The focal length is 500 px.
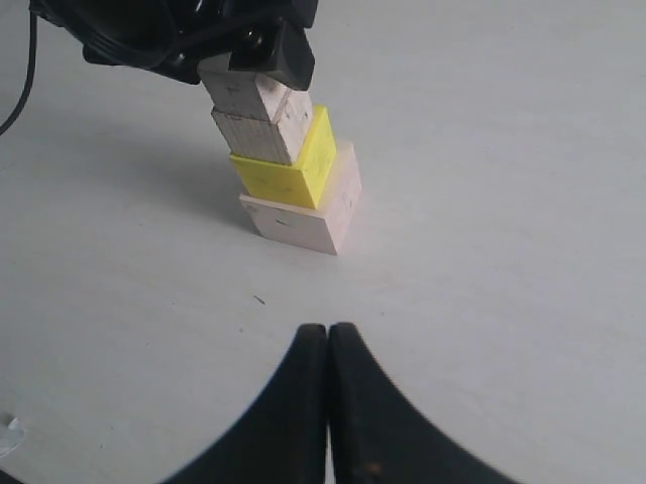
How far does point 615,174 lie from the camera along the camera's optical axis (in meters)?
0.458

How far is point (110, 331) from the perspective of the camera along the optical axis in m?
0.484

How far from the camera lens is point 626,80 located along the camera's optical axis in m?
0.503

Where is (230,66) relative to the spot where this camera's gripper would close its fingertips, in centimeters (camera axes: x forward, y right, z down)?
(15.5, -5.1, -12.0)

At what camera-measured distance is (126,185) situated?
56.5 centimetres

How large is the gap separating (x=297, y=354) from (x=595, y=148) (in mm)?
468

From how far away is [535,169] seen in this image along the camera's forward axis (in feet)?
1.561

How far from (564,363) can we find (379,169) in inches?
9.46

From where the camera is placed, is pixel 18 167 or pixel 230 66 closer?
pixel 230 66

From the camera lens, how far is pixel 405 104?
54.1 centimetres

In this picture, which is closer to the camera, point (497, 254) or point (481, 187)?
point (497, 254)

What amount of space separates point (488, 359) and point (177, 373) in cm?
27.0

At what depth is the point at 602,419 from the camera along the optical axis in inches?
14.63

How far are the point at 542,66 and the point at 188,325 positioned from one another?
17.66 inches

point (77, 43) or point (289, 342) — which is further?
point (77, 43)

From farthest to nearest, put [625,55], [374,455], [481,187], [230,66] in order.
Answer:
1. [625,55]
2. [481,187]
3. [230,66]
4. [374,455]

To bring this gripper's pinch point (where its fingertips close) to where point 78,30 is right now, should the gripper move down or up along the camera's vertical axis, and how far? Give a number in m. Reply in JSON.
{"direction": "up", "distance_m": 0.116}

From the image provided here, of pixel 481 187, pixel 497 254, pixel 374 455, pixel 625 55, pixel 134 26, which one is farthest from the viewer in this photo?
pixel 625 55

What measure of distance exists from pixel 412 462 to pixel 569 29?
59.6cm

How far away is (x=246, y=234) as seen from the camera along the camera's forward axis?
504mm

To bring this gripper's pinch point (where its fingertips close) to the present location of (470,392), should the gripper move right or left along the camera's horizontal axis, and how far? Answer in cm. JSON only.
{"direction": "right", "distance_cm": 11.7}

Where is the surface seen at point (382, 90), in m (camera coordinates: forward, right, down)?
(0.557, 0.068, -0.148)

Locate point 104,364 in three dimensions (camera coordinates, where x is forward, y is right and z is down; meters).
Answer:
(0.469, -0.203, 0.133)

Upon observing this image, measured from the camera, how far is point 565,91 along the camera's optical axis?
51.0cm

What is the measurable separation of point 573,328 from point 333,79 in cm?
36.0

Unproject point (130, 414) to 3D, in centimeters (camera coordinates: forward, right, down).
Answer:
(44.3, -16.8, 17.0)

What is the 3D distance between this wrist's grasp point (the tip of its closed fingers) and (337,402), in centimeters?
2.8
